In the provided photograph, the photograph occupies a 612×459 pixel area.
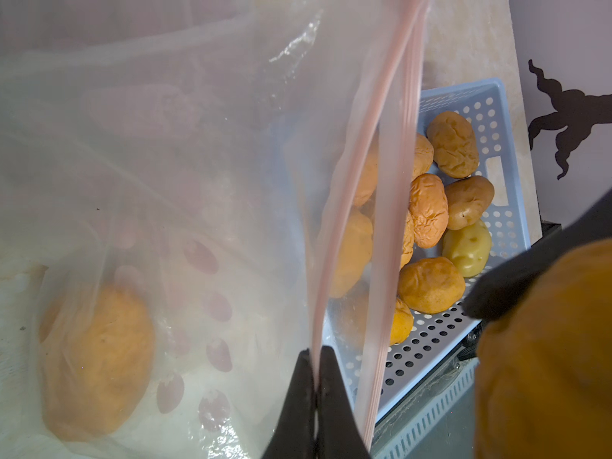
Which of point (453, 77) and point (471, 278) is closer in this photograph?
point (471, 278)

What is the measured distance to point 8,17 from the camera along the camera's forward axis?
17.7cm

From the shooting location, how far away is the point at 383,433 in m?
0.34

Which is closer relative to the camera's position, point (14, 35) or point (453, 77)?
point (14, 35)

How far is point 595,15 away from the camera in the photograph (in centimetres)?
45.4

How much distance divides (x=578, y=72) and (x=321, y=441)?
2.544ft

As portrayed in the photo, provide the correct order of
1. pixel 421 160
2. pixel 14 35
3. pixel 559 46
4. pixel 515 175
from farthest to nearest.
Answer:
1. pixel 559 46
2. pixel 515 175
3. pixel 421 160
4. pixel 14 35

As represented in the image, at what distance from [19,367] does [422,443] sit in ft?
1.49

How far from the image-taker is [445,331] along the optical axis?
0.29 metres

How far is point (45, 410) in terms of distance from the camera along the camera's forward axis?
0.18m

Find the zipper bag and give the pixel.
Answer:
[181, 158]

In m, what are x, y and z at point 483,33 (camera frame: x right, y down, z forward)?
(0.319, -0.330, 0.442)

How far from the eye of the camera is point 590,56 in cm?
47.3

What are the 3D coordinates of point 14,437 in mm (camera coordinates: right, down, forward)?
(-201, 134, 187)

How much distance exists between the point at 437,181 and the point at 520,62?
1.649ft

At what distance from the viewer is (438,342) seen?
287 millimetres

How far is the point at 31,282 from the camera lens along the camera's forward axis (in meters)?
0.19

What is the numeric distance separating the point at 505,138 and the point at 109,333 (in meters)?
0.46
